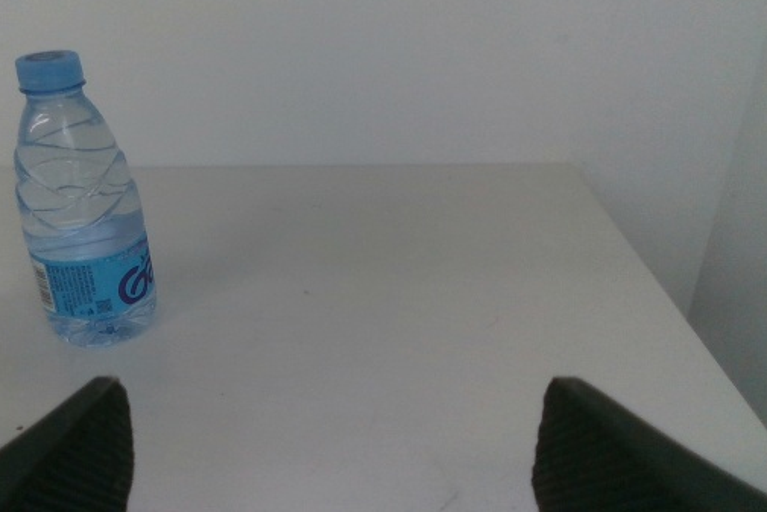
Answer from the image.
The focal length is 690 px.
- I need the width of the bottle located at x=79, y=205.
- 6.2 cm.
